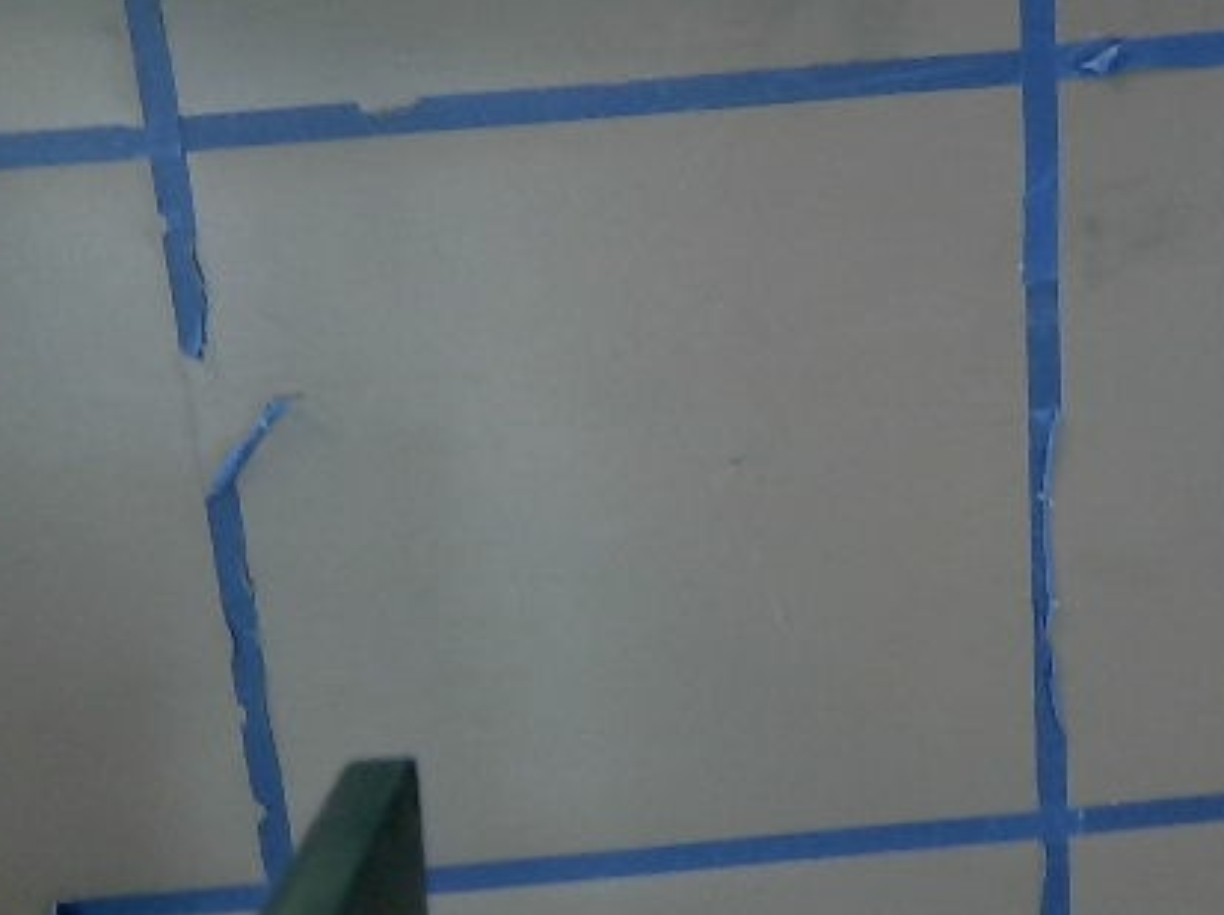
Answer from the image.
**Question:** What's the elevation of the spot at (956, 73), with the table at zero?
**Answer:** 0.0 inches

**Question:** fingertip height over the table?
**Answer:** 9.4 inches

